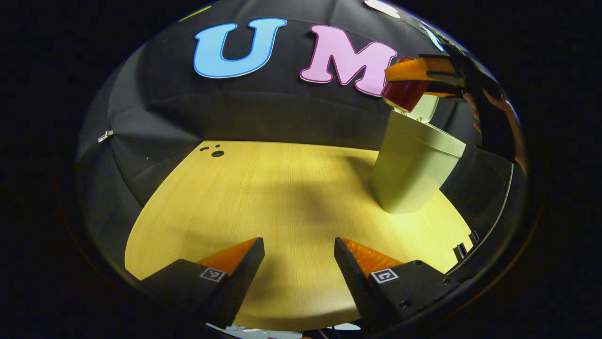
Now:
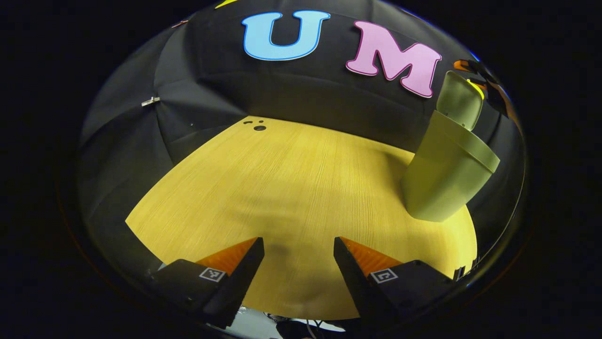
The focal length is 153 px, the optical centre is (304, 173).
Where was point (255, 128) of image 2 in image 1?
[213, 154]
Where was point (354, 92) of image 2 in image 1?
[309, 102]
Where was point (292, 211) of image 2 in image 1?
[277, 235]
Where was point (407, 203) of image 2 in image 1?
[380, 202]
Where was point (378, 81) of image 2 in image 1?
[333, 87]
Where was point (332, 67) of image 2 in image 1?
[285, 78]
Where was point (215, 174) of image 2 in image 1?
[188, 210]
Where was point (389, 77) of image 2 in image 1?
[343, 82]
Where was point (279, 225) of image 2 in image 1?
[269, 251]
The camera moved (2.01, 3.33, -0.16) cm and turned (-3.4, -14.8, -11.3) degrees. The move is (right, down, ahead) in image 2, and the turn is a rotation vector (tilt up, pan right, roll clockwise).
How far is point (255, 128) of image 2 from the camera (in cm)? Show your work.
In image 1: (213, 154)
Lens distortion: too large to triangulate
Estimated depth ≈ 62.4 cm
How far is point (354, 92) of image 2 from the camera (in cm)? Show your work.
In image 1: (309, 102)
Lens distortion: too large to triangulate
Estimated depth ≈ 47.9 cm
